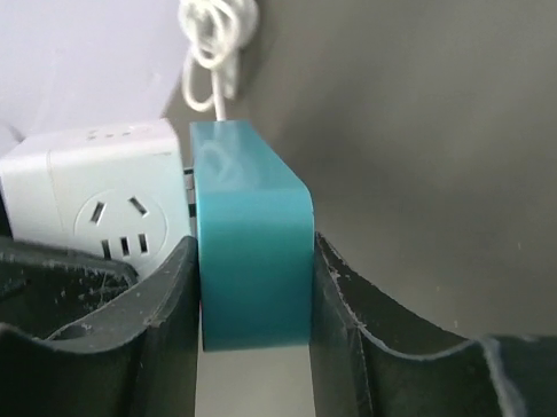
Can you tell me if the pale power strip located at (x=99, y=190) is right or left of the long light-blue power strip located at (x=253, y=205) in this shot?
a) left b) right
a
Is the width of the pale power strip located at (x=99, y=190) under 7.4 centimetres?
a) No b) Yes
b
